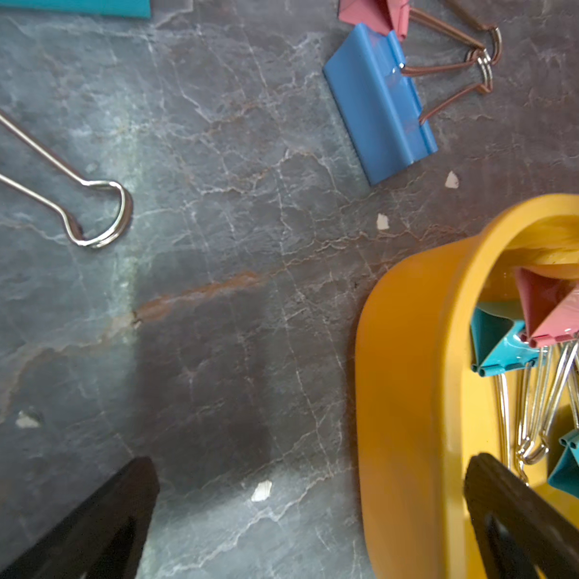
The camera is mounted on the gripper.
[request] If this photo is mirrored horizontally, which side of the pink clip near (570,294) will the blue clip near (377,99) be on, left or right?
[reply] right
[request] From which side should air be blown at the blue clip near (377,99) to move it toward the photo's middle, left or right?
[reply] right
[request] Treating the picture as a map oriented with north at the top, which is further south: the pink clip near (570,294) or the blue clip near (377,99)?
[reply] the pink clip
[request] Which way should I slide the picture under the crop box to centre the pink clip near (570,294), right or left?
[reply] left
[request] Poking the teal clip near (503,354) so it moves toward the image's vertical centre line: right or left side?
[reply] right
